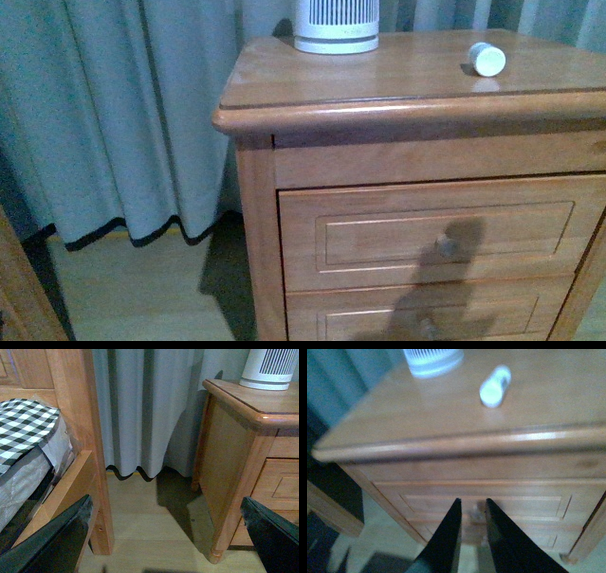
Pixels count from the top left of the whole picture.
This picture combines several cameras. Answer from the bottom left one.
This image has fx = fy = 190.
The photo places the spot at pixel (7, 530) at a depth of 21.0 cm.
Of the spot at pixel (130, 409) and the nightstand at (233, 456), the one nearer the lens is the nightstand at (233, 456).
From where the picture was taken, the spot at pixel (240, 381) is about 57.5 cm away.
